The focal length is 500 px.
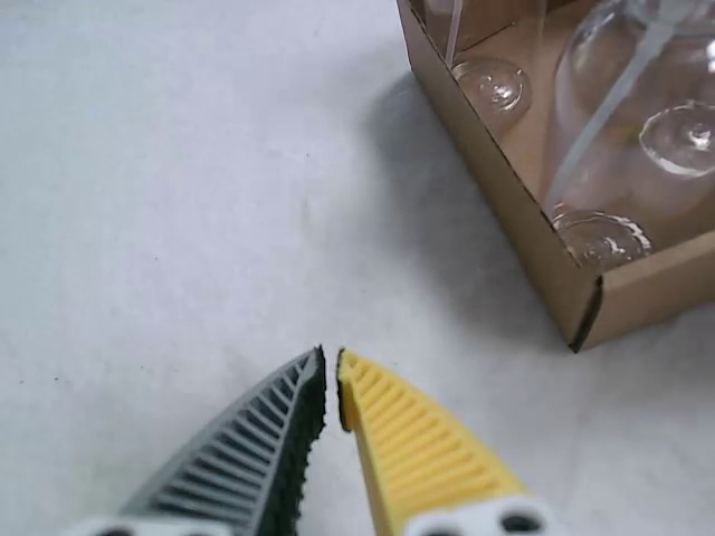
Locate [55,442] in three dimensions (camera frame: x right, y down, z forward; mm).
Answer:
(-119, 68, 198)

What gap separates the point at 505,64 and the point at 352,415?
0.616 feet

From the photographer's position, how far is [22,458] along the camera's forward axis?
0.648 feet

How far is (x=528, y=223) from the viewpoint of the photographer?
160 millimetres

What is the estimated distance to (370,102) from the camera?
0.239 meters

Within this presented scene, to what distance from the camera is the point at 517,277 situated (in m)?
0.191

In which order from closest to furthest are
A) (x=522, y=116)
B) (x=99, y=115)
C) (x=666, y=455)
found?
1. (x=666, y=455)
2. (x=522, y=116)
3. (x=99, y=115)

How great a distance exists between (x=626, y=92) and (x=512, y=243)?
78mm

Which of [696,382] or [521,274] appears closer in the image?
[696,382]

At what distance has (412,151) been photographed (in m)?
0.225

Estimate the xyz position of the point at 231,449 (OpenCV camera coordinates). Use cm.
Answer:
(-2.4, 3.4, 9.5)

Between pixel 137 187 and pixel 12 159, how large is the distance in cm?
8.8

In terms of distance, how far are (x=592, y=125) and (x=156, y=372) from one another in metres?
0.200

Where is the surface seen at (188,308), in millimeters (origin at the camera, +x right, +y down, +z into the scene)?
(-72, 17, 211)

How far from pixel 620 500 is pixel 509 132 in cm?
14.7

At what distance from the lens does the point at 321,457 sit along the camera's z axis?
0.177 m

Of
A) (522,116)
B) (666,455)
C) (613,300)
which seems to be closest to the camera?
(613,300)

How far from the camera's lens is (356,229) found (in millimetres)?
211

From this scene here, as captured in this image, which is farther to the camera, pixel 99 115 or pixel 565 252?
pixel 99 115

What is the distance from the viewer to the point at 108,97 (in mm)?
280

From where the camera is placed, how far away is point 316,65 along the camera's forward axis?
0.257m

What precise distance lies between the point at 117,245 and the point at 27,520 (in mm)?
116

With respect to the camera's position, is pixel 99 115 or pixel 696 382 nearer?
pixel 696 382
